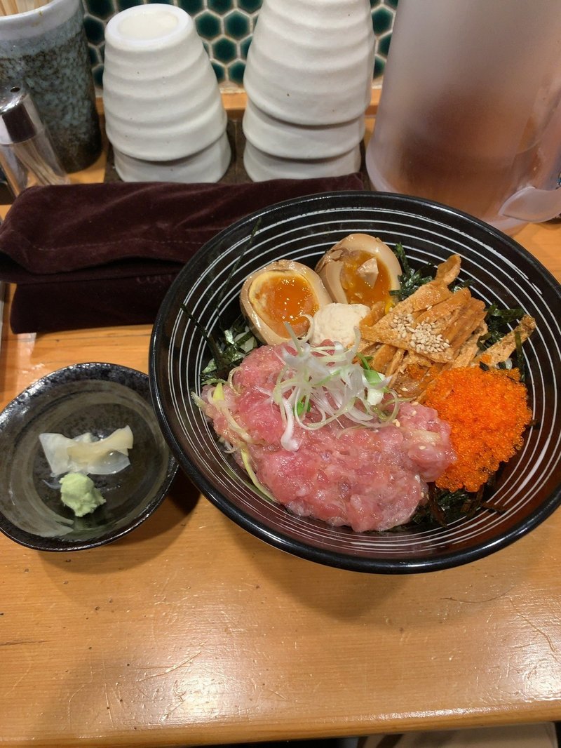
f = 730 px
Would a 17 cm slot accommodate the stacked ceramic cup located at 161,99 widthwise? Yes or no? Yes
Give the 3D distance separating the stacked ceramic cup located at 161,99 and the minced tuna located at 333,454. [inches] 10.0 in
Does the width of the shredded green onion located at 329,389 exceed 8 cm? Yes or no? No
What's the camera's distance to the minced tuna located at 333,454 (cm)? 34.9 cm
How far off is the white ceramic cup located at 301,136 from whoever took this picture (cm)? 47.2 cm
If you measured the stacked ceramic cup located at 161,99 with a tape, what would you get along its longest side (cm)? 11.4 cm
